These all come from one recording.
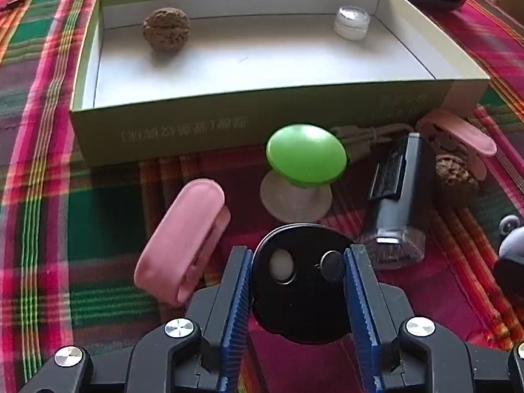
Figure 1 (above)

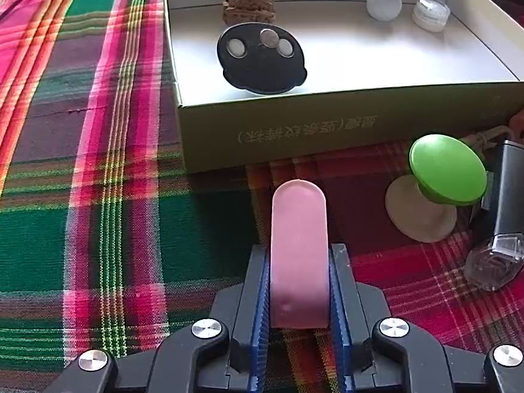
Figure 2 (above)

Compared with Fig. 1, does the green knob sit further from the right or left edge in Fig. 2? left
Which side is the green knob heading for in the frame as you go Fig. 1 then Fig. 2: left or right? right
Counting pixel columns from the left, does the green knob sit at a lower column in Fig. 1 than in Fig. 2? yes
